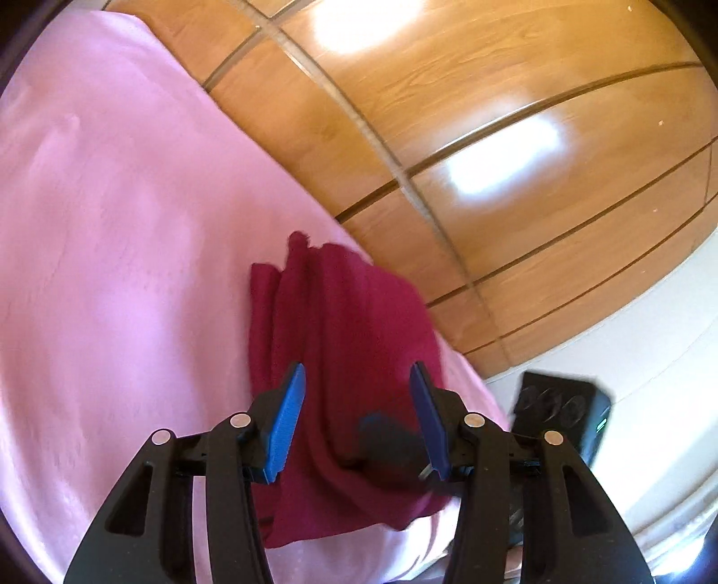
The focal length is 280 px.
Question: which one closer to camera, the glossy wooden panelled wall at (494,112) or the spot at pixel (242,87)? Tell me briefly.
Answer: The closer one is the spot at pixel (242,87).

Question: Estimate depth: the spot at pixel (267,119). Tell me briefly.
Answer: Close to 38.7 cm.

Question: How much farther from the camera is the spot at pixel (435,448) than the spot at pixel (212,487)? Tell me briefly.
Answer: Roughly 3.0 cm.

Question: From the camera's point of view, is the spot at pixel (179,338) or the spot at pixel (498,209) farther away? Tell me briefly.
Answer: The spot at pixel (498,209) is the farther one.

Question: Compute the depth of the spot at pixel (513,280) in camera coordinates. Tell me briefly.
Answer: Estimated at 74.7 cm.

